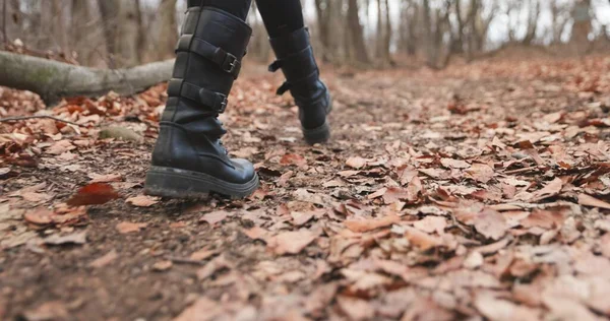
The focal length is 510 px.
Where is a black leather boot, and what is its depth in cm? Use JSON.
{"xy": [200, 111], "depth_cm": 91.3}
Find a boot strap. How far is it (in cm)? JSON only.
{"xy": [209, 53], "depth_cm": 89.2}
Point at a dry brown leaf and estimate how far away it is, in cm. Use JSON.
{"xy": [371, 223], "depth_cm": 83.4}
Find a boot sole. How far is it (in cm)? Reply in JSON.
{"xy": [193, 185], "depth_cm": 90.7}
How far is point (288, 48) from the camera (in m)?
1.244
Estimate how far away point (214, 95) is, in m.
0.915
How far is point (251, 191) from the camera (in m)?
1.007
